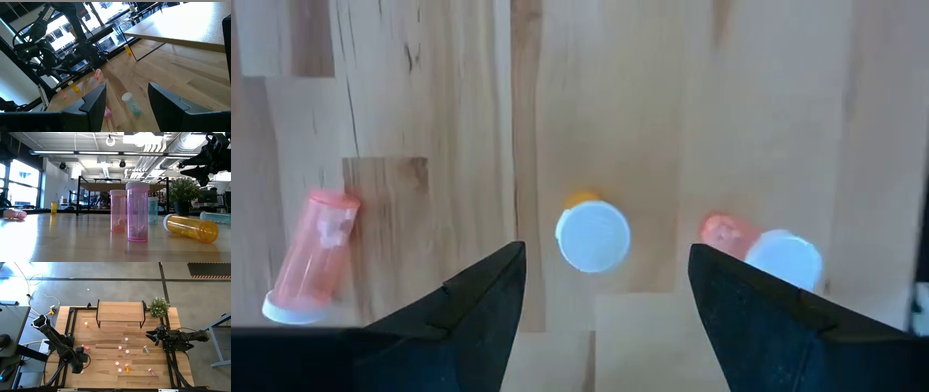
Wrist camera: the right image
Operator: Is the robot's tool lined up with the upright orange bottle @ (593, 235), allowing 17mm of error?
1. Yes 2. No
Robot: 1
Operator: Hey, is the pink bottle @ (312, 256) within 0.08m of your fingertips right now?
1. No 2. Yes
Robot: 1
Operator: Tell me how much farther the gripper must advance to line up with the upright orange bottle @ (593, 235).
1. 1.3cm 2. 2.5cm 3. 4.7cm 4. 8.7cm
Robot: 2
